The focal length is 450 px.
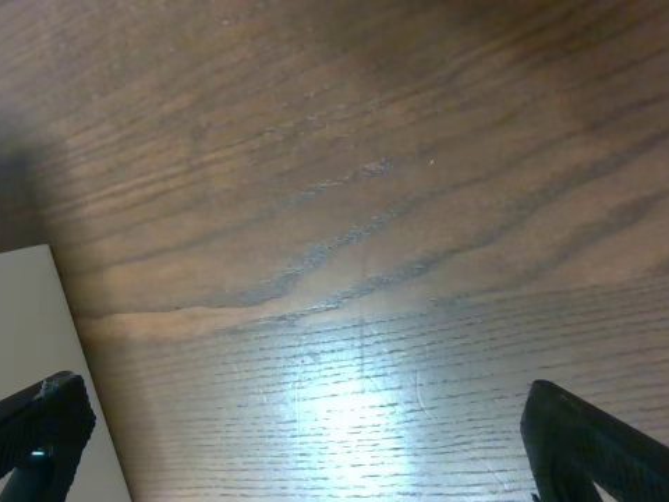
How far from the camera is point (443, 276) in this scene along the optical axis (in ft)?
0.65

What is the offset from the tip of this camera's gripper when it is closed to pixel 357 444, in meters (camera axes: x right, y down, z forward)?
(0.018, 0.059, 0.126)

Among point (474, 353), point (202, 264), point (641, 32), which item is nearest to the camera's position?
point (641, 32)

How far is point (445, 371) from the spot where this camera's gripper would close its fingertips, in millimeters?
124

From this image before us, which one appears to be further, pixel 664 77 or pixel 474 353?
pixel 474 353

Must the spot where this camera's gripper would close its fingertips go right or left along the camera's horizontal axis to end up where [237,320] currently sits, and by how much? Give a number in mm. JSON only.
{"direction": "left", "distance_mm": 41}

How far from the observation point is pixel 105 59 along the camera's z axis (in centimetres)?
21.8

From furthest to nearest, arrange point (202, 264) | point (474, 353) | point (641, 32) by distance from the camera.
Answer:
point (202, 264) → point (474, 353) → point (641, 32)

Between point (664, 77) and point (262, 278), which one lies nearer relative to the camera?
point (664, 77)

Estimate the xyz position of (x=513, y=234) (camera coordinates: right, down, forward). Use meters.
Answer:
(0.071, -0.006, 0.187)

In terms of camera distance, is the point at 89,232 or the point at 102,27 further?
the point at 89,232

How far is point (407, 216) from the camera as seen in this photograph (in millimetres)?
196

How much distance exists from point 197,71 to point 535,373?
20.1 cm

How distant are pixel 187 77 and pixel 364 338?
0.486 ft

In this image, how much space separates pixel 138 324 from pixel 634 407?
0.768 feet

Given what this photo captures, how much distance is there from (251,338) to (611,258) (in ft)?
0.52

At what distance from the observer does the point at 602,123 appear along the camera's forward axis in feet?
0.56

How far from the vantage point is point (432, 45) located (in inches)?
7.14

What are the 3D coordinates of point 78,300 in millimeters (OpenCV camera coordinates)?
(-147, 29, 249)

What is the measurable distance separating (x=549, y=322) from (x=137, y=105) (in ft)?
0.70

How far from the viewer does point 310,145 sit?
0.657 feet

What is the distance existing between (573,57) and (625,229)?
66mm

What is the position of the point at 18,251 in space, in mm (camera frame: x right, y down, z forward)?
(-169, 0, 229)

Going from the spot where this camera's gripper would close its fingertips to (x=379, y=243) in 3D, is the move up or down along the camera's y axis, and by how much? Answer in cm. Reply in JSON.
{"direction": "up", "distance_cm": 3.8}

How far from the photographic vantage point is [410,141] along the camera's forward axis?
19.0 cm

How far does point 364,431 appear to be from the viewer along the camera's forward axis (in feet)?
0.72

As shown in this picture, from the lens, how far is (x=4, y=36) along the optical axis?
0.23 metres
